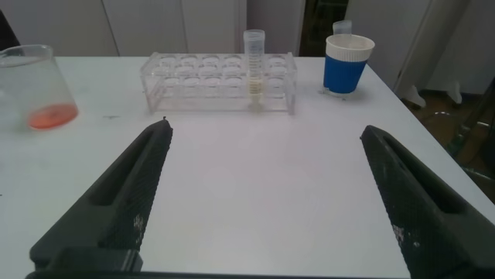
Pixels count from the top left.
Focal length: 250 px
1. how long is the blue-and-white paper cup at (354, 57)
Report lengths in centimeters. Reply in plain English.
Roughly 10.0 centimeters at its longest.
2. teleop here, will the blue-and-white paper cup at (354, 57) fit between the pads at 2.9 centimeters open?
No.
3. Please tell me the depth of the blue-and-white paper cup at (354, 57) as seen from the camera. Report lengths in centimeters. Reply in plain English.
40.2 centimeters from the camera.
